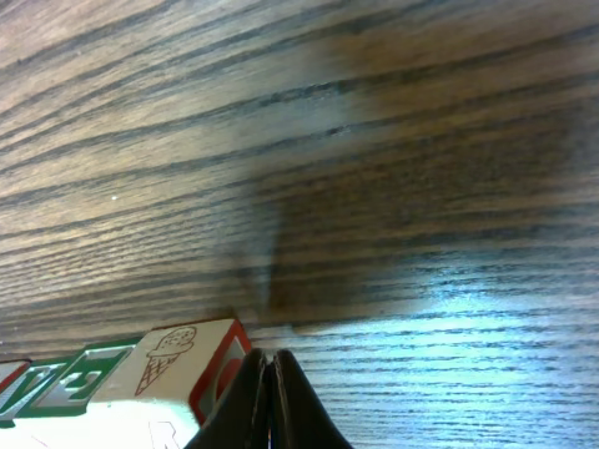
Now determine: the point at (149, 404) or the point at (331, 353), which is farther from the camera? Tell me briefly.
the point at (331, 353)
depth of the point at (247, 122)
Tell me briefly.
Its depth is about 8.5 centimetres.
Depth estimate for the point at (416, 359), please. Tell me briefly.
Somewhere near 10.0 centimetres.
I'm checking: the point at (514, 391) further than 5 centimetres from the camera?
Yes
